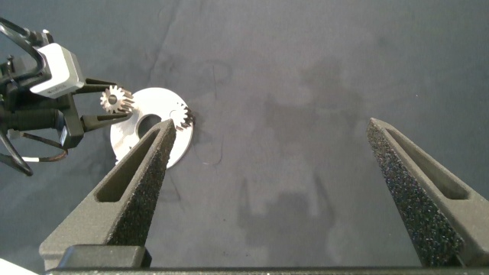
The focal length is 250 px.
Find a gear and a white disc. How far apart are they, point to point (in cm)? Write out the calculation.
Gear: pixel (116, 99), depth ~ 37.2 cm
White disc: pixel (157, 101), depth ~ 40.6 cm
Difference in the image plane ~ 4.9 cm
Depth difference = 40.6 - 37.2 = 3.4 cm
Straight-line distance = sqrt(difference in the image plane**2 + depth difference**2) = sqrt(4.9**2 + 3.4**2) = 6.0 cm
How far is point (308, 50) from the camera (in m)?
0.390
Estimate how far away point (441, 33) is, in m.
0.365
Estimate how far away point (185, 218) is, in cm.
36.9
